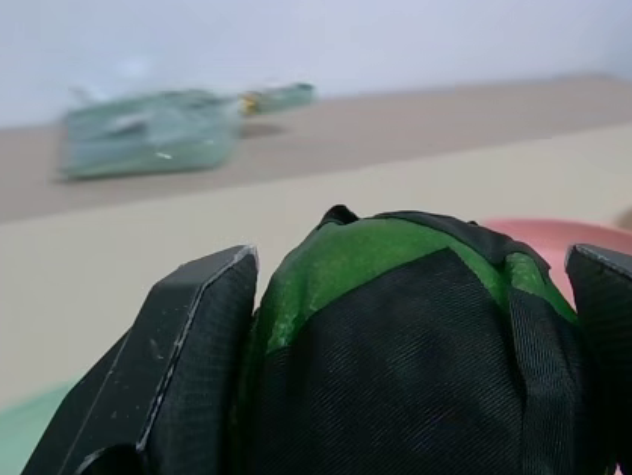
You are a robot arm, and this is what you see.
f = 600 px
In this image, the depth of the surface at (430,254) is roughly 8.2 cm.
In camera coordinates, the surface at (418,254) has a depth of 8.2 cm.
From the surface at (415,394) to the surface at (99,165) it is 40.4 cm.
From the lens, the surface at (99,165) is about 43.3 cm away.
